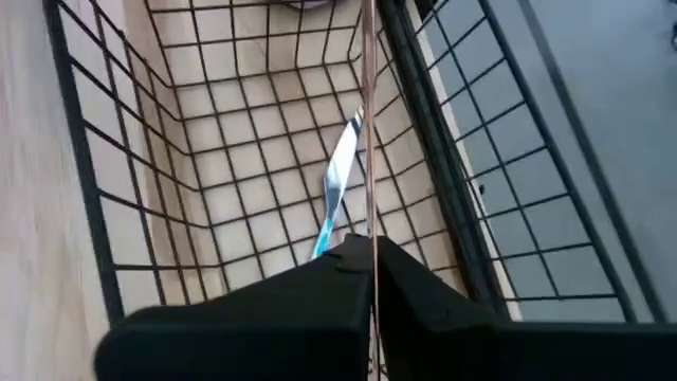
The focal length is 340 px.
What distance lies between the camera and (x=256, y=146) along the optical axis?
11.04 inches

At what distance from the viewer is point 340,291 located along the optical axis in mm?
66

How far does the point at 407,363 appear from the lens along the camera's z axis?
6.7 centimetres

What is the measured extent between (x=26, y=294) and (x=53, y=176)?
0.078 m

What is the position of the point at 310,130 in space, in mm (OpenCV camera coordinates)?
(-26, -53, 297)

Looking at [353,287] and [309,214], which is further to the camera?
[309,214]

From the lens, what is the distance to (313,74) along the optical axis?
12.36 inches

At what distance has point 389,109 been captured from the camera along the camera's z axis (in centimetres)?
32.5

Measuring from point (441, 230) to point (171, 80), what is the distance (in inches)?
10.15

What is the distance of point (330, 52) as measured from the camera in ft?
1.066

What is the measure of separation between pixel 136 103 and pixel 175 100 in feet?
0.090

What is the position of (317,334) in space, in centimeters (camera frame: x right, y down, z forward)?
(-0.2, 1.4, 3.5)

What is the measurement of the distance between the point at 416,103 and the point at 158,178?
0.226m

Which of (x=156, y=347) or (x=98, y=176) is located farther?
(x=98, y=176)

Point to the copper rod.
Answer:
(369, 138)

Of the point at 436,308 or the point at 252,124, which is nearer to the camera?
the point at 436,308

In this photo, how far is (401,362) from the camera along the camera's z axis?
0.072 metres

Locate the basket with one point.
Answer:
[159,181]

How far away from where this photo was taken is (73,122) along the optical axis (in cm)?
12.5
